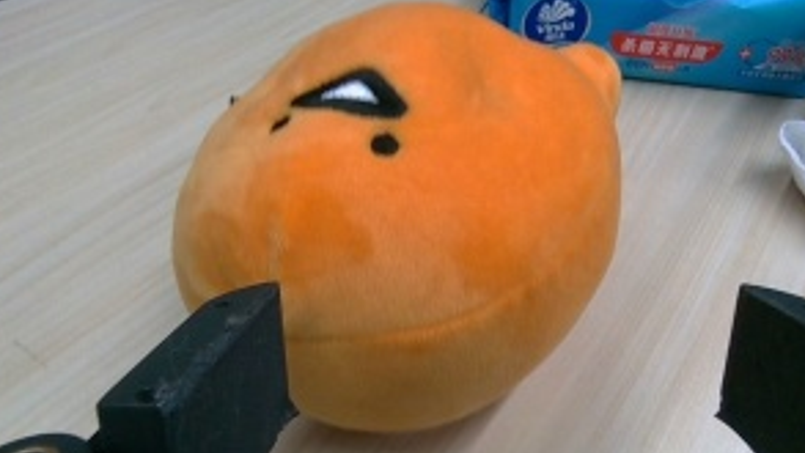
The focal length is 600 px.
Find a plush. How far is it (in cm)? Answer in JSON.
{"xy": [407, 207], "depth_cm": 12.8}
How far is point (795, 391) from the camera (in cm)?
8.2
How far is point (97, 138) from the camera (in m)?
0.291
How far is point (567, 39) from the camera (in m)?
0.328
